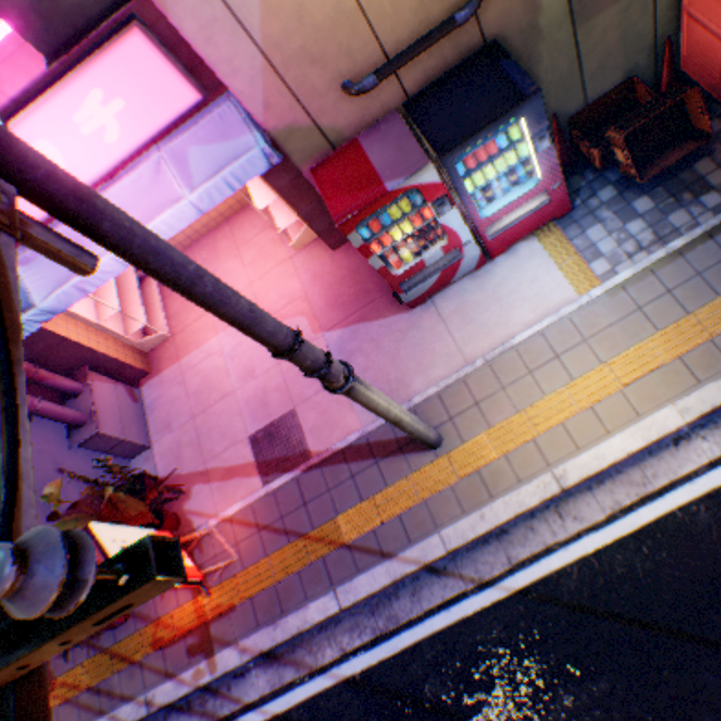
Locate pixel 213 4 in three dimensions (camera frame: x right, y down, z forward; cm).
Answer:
(-116, -283, 459)

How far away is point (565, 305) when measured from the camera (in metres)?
6.60

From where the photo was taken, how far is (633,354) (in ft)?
20.0

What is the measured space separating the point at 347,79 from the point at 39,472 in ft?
18.9

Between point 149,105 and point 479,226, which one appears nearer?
point 149,105

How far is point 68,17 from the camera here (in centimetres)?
393

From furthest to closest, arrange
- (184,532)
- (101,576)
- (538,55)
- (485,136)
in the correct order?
(184,532), (538,55), (485,136), (101,576)

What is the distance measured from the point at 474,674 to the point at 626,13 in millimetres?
7076

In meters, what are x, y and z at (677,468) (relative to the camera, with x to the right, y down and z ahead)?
(3.16, 1.06, 5.75)

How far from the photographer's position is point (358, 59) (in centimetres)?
540

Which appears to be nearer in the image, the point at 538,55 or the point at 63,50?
the point at 63,50

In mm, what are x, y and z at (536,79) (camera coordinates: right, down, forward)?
(1967, -3137, 6320)

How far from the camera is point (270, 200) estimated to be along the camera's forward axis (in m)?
7.86

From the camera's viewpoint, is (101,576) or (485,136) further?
(485,136)

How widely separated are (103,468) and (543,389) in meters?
5.92

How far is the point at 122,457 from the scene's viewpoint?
867cm

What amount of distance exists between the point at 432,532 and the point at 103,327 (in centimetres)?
548

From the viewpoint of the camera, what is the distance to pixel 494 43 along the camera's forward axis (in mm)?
5652

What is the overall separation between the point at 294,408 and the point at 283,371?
585mm

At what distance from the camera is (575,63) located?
6.32m

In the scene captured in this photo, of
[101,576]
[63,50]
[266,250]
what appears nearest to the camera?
[101,576]

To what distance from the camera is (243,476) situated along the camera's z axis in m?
7.80

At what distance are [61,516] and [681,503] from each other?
6.50 metres
